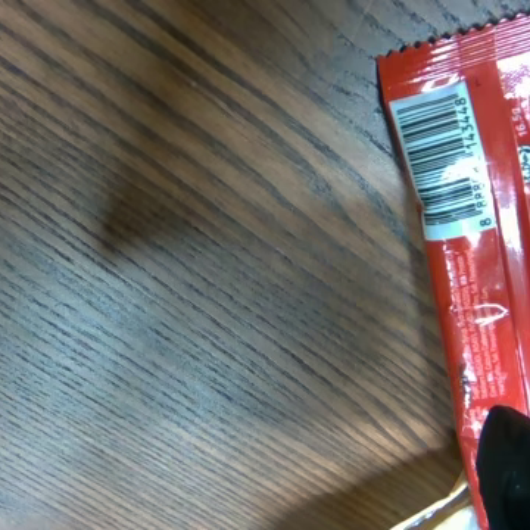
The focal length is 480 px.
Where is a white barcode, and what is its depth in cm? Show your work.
Pixel: (436, 122)
Edge pixels: (427, 94), (465, 234)
Size in the image = √((465 - 427)² + (234 - 94)²) = 145 px
Physical size ≈ 3.2 cm
Distance = focal length × physical size / size in the image = 480 × 3.2 / 145 = 10.6 cm
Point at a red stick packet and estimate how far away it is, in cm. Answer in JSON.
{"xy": [468, 81], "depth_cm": 10.0}
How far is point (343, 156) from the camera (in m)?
0.11
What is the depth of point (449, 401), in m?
0.14
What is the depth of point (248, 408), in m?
0.14
